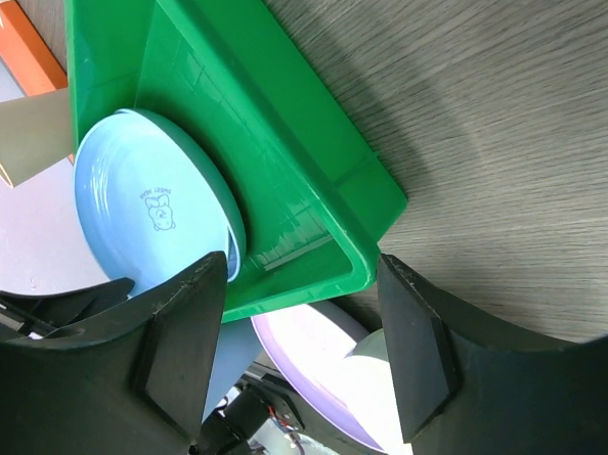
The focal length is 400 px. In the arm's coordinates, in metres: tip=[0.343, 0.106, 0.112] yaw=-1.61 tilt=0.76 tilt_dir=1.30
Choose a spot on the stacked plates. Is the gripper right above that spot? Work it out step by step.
Stacked plates: pixel (142, 210)
Spot straight below the gripper: (432, 154)
Gap right in the picture ≈ -0.282 m
Gap up in the picture ≈ -0.175 m
Picture right, in the arm's axes = (cos(yaw), sin(yaw)) = (cos(-1.61), sin(-1.61)) = (-0.039, -0.999)
Picture up, in the arm's axes = (-sin(yaw), cos(yaw)) = (0.999, -0.039)
Move = gap right × picture right + gap up × picture up = -0.282 × (-0.039, -0.999) + (-0.175) × (0.999, -0.039) = (-0.164, 0.289) m
Target = tip + move = (0.343, 0.106) + (-0.164, 0.289) = (0.179, 0.395) m
Length of the move = √((-0.164)² + 0.289²) = 0.332 m
Lined up (within 0.02 m)? 0.332 ≥ 0.02, so no
